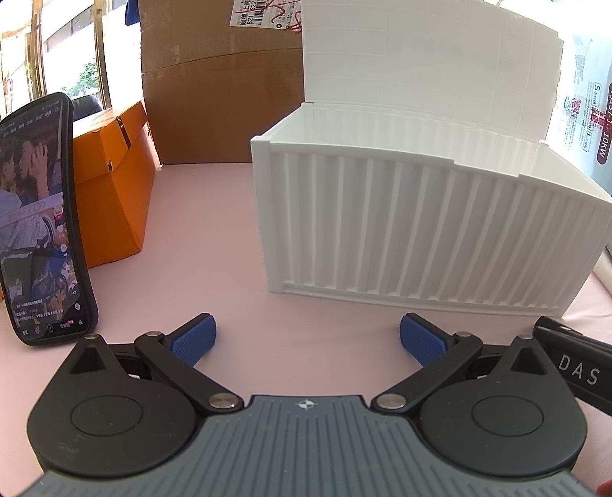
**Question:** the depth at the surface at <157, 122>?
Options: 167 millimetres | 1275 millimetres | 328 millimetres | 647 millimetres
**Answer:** 328 millimetres

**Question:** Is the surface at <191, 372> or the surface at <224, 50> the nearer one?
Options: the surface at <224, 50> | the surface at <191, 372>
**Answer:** the surface at <191, 372>

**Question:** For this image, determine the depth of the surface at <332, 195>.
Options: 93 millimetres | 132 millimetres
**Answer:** 132 millimetres

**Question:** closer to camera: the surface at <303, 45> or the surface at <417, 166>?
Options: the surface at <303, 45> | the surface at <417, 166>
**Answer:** the surface at <417, 166>

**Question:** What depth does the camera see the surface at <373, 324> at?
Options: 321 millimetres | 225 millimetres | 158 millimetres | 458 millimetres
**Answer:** 158 millimetres

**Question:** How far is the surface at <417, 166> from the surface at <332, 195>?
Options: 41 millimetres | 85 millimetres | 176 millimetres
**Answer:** 41 millimetres

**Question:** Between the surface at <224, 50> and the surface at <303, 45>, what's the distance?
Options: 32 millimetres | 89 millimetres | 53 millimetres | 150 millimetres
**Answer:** 150 millimetres

